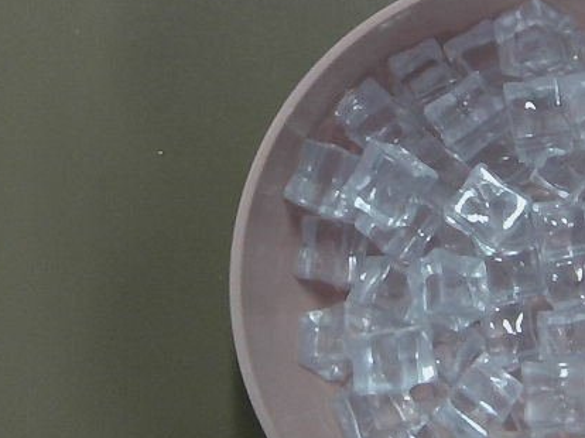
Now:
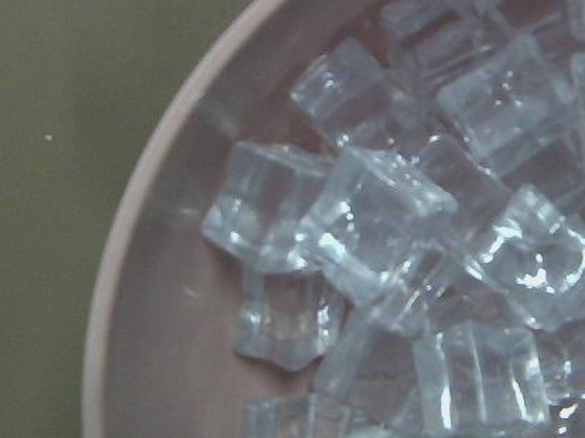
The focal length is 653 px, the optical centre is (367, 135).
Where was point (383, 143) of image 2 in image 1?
[391, 141]
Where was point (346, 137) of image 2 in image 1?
[369, 138]
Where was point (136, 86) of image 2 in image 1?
[220, 115]
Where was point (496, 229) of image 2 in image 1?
[462, 191]
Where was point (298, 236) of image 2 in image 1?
[342, 198]
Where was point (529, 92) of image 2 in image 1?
[479, 106]
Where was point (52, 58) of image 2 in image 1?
[163, 97]
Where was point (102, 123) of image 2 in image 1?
[197, 141]
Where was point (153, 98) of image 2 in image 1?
[232, 122]
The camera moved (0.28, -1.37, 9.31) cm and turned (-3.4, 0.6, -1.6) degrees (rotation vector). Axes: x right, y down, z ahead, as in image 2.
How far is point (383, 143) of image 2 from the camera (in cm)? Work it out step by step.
Same point in image 1: (391, 141)
Lens distortion: small
Corrected for the turn = (391, 141) rotated by (3.4, -0.6, 1.6) degrees = (385, 103)
Shift in y = 103 - 143 = -40 px
Pixels from centre = 103 - 135 = -32 px
Depth = (focal length × move down - pixels from centre × move ahead) / shift = (653 × (-1.37) - (-32) × 9.31) / (-40) = (-894.61 - (-297.92)) / (-40) = -596.69 / (-40) = 14.9 cm
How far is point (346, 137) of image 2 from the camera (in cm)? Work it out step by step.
Same point in image 1: (369, 138)
Lens distortion: small
Corrected for the turn = (369, 138) rotated by (3.4, -0.6, 1.6) degrees = (363, 99)
Shift in y = 99 - 137 = -38 px
Pixels from centre = 99 - 135 = -36 px
Depth = (focal length × move down - pixels from centre × move ahead) / shift = (653 × (-1.37) - (-36) × 9.31) / (-38) = (-894.61 - (-335.16)) / (-38) = -559.45 / (-38) = 14.7 cm
